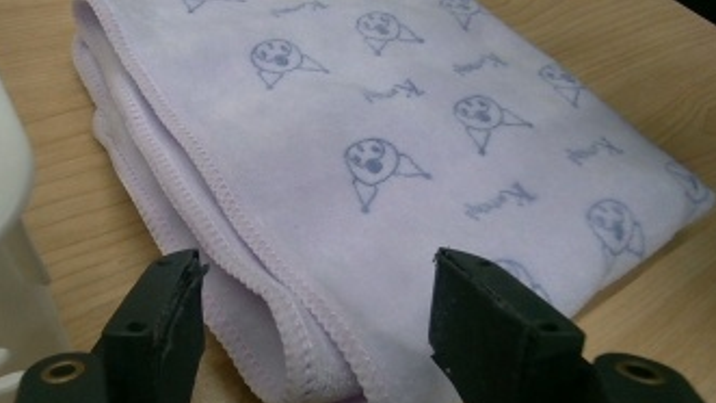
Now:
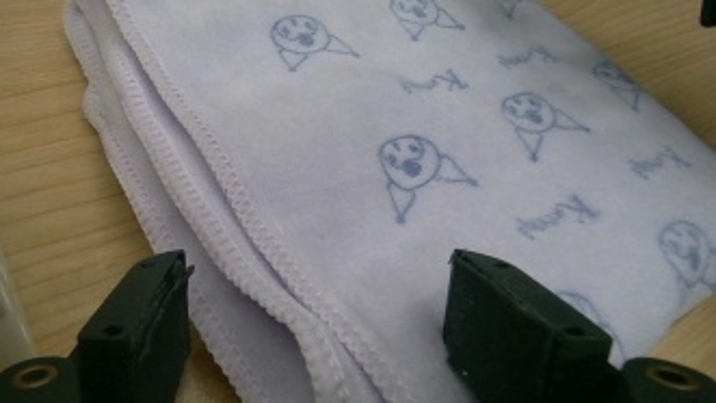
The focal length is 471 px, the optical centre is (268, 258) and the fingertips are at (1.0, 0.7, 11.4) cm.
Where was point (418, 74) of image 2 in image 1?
[380, 85]
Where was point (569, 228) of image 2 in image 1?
[510, 210]
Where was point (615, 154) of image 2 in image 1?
[554, 146]
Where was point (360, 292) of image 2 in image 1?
[328, 269]
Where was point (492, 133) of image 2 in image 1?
[444, 132]
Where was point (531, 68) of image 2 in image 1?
[482, 73]
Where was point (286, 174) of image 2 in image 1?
[265, 176]
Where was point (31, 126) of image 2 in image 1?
[49, 147]
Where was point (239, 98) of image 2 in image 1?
[224, 114]
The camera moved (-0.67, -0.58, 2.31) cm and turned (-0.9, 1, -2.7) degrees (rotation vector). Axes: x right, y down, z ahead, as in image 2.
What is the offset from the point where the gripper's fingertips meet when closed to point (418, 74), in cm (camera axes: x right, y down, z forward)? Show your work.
Same point in image 1: (380, 85)
Lens distortion: small
Without the rotation = (380, 85) rotated by (0.9, -1, 2.7) degrees = (380, 83)
Disparity in x = 380 − 418 = -38 px
Pixels from centre = 380 − 268 = 112 px
Depth = (focal length × move right − pixels from centre × move ahead) ÷ disparity = (471 × (-0.67) − 112 × 2.31) ÷ (-38) = (-315.57 − 258.72) ÷ (-38) = -574.29 ÷ (-38) = 15.1 cm
Right of the camera = (x − centre x) × depth ÷ focal length = (418 − 268) × 15.1 ÷ 471 = 4.8 cm
Down from the camera = (y − centre y) × depth ÷ focal length = (74 − 258) × 15.1 ÷ 471 = -5.9 cm
Offset = (right, down, depth) − fingertips = (4.8, -5.9, 15.1) − (1.0, 0.7, 11.4) = (3.8, -6.6, 3.7) cm
Would the fingertips close on that exact spot? no
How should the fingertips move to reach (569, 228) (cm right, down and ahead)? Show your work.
Same point in image 1: (510, 210)
Lens distortion: small
Without the rotation = (510, 210) rotated by (0.9, -1, 2.7) degrees = (502, 214)
Disparity in x = 502 − 569 = -67 px
Pixels from centre = 502 − 268 = 234 px
Depth = (focal length × move right − pixels from centre × move ahead) ÷ disparity = (471 × (-0.67) − 234 × 2.31) ÷ (-67) = (-315.57 − 540.54) ÷ (-67) = -856.11 ÷ (-67) = 12.8 cm
Right of the camera = (x − centre x) × depth ÷ focal length = (569 − 268) × 12.8 ÷ 471 = 8.2 cm
Down from the camera = (y − centre y) × depth ÷ focal length = (228 − 258) × 12.8 ÷ 471 = -0.8 cm
Offset = (right, down, depth) − fingertips = (8.2, -0.8, 12.8) − (1.0, 0.7, 11.4) = (7.2, -1.5, 1.4) cm
Would the fingertips close on that exact spot? no
